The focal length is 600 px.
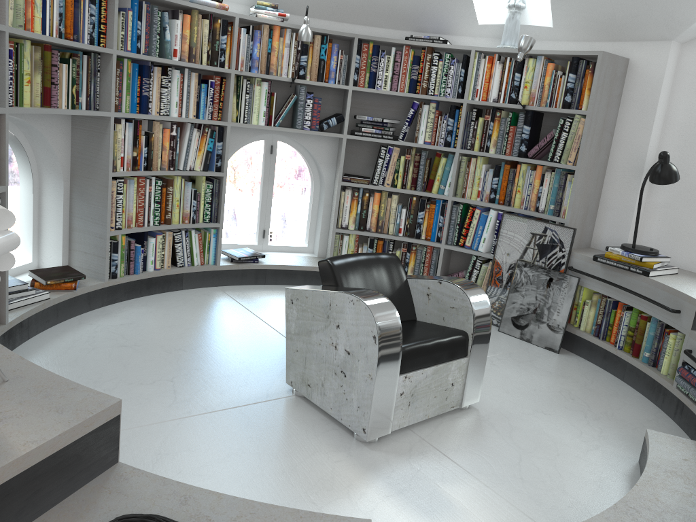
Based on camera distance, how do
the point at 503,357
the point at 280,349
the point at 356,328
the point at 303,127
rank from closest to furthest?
the point at 356,328
the point at 280,349
the point at 503,357
the point at 303,127

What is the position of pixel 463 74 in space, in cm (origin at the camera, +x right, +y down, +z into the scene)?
(90, -130, 466)

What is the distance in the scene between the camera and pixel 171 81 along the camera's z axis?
4.22 m

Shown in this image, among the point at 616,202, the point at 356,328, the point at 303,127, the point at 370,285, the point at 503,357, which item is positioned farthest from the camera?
the point at 303,127

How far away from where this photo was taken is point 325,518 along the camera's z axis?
55.8 inches

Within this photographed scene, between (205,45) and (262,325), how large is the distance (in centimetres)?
201

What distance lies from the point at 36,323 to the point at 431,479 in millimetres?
2385

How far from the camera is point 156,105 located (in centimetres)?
414

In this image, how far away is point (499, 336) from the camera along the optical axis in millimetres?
4406

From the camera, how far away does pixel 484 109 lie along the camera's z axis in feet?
16.0

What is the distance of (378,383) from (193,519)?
1.38m

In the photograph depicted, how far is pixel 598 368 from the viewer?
158 inches

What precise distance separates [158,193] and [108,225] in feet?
1.52

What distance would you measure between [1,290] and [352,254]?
1.82m

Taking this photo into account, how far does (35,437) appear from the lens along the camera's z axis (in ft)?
4.26

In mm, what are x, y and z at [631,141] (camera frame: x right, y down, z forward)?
(1982, -713, 4218)

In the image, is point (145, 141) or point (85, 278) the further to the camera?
point (145, 141)

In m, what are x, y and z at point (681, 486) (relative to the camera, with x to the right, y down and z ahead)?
(1.32, 0.96, 2.38)

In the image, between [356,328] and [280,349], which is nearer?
[356,328]

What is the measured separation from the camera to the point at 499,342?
428 cm

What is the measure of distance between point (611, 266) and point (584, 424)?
1.21 m

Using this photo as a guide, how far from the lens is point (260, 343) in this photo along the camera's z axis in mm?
3738

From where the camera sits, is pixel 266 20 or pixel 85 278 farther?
pixel 266 20
